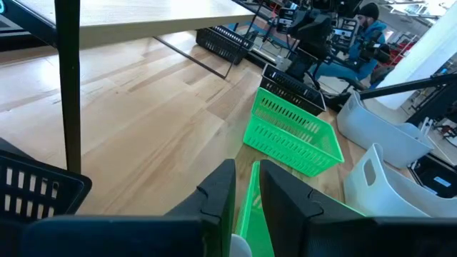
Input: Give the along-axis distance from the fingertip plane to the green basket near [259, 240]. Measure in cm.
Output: approx. 9.0 cm
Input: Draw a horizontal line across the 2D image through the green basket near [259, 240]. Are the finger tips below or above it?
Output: above
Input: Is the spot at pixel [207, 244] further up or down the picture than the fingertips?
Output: down
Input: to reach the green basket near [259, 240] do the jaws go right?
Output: yes
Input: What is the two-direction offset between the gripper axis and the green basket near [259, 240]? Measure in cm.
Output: 2.0 cm right / 13.4 cm down
